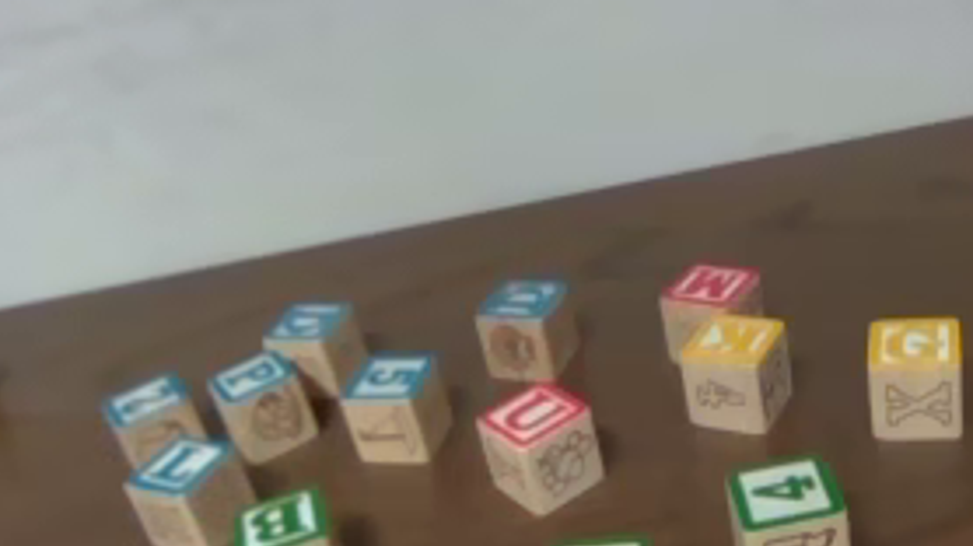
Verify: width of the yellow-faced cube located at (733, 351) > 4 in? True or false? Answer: false
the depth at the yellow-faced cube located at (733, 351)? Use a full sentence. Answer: Along the camera's viewing axis, the yellow-faced cube located at (733, 351) is 15.8 in out.
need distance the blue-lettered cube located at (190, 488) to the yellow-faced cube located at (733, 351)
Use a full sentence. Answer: The direct distance between the blue-lettered cube located at (190, 488) and the yellow-faced cube located at (733, 351) works out to 7.7 in.
